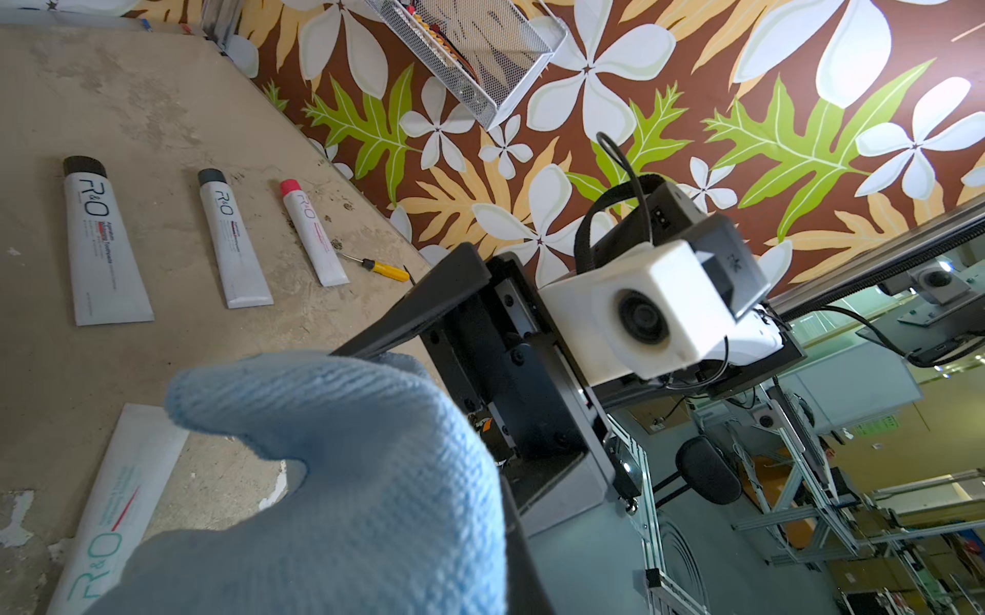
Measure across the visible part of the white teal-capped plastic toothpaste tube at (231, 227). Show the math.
Actual size ≈ 16.9 cm
Endpoints: (217, 170), (250, 306)
Apparent size = √((250 − 217)² + (306 − 170)²) = 140 px
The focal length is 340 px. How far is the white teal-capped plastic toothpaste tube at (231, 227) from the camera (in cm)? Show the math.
Depth = focal length × actual size ÷ apparent size = 340 × 16.9 ÷ 140 = 41.0 cm
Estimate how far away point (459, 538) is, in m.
0.061
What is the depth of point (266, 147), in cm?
54.7
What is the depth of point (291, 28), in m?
0.611
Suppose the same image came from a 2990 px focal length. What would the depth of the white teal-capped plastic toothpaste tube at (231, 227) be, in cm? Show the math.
Depth = focal length × actual size ÷ apparent size = 2990 × 16.9 ÷ 140 = 360.9 cm
